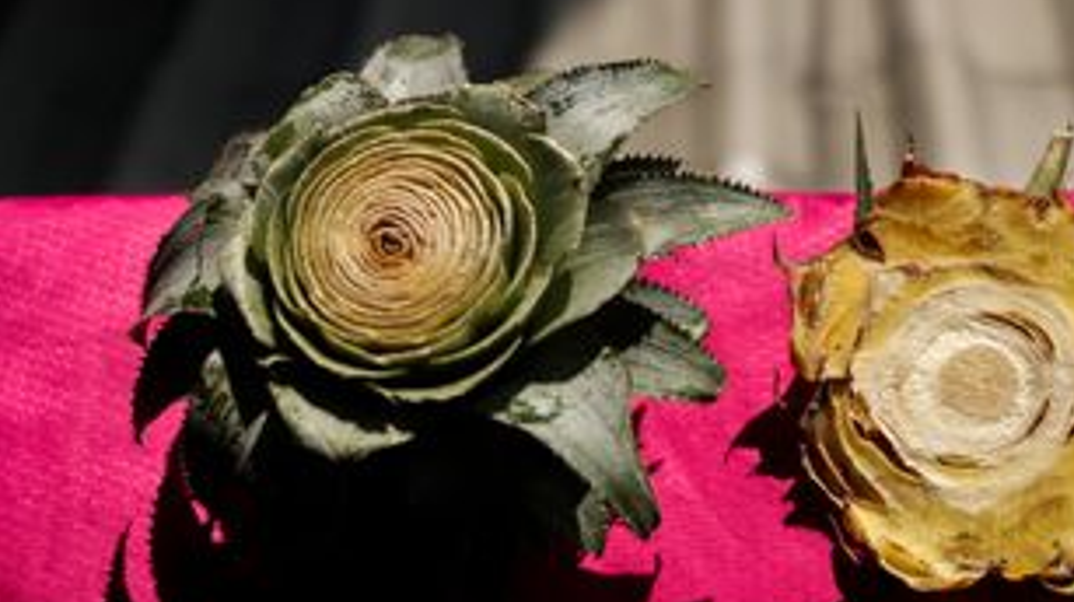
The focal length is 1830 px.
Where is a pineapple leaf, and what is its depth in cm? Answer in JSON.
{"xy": [645, 232], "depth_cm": 37.7}
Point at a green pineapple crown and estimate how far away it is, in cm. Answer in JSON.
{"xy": [439, 274], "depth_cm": 35.6}
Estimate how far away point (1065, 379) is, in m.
0.391
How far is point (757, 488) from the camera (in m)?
0.435
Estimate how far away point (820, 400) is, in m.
0.399
